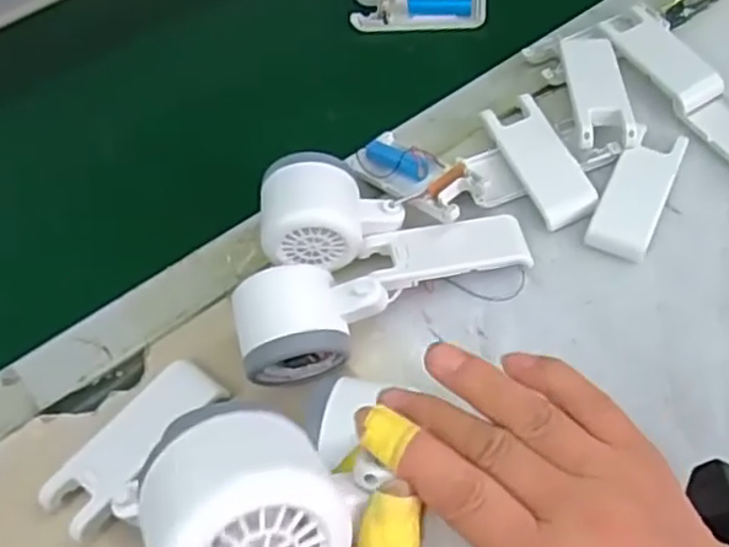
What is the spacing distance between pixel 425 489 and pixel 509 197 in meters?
0.27

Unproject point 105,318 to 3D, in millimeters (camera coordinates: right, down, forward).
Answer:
(-157, 28, 506)

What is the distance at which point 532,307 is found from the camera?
1.486 feet

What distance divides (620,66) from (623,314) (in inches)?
7.29

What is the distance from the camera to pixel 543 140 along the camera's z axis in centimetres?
48.8

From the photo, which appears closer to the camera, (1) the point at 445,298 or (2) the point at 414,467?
(2) the point at 414,467

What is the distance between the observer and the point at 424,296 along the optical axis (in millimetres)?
468

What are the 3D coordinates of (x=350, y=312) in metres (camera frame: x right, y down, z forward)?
(-0.006, 0.022, 0.427)

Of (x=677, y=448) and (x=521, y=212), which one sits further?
(x=521, y=212)

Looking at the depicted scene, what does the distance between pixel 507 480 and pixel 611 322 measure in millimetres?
213

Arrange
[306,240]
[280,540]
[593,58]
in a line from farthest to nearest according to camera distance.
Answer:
1. [593,58]
2. [306,240]
3. [280,540]

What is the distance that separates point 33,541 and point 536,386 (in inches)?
11.97

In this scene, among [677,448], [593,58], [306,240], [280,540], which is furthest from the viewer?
[593,58]

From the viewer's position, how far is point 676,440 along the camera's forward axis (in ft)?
1.29

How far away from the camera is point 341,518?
0.819ft

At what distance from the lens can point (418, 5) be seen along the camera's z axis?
22.95 inches

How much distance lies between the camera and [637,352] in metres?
0.42

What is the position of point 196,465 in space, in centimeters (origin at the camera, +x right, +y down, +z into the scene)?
(-5.1, 5.9, 24.8)

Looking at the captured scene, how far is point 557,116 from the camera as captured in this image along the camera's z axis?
19.92 inches

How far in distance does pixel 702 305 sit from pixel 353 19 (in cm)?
34.0

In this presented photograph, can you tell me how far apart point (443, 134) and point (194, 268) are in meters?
0.19

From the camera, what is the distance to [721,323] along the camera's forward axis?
42.0cm

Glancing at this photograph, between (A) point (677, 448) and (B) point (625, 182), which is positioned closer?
(A) point (677, 448)
